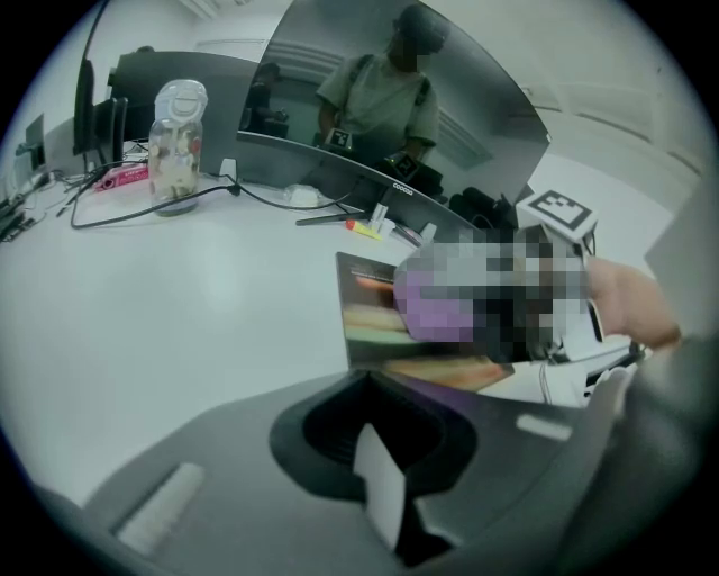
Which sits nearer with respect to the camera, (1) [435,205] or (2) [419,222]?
(1) [435,205]

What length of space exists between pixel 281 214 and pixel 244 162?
0.207 metres

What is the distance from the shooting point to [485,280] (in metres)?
0.114

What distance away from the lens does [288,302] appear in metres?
0.139

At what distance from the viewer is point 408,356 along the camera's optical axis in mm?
140

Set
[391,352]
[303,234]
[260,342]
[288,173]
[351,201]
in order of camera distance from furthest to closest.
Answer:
1. [351,201]
2. [288,173]
3. [303,234]
4. [391,352]
5. [260,342]

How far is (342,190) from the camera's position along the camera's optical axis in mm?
371

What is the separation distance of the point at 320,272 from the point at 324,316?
0.062 meters

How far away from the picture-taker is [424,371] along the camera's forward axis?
0.132m

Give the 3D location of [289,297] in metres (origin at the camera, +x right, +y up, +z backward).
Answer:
(-0.065, -0.009, -0.143)

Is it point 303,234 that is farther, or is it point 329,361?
point 303,234

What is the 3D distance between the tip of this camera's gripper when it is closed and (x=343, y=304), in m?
0.068

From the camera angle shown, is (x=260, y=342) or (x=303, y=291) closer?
(x=260, y=342)

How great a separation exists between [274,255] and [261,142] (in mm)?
210

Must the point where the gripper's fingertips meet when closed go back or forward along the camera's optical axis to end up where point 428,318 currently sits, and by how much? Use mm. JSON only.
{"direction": "forward", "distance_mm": 36}

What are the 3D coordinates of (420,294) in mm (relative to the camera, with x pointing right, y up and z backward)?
(53, -6, -150)

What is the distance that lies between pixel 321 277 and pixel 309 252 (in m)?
0.050

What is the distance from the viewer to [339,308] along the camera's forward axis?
0.510 ft

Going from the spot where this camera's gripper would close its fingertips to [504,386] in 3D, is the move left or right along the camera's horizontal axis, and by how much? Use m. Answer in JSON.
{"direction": "right", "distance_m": 0.163}

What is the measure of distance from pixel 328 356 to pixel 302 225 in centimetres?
22.3

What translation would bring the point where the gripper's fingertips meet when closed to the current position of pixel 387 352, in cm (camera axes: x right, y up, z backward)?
(1.2, -0.1, -2.5)

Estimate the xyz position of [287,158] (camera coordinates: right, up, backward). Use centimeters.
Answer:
(-16.5, 28.3, -29.8)

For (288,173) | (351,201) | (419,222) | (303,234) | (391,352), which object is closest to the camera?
(391,352)

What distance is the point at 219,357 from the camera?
8.4cm

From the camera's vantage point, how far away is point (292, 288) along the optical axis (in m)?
0.153

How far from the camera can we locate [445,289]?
134 millimetres
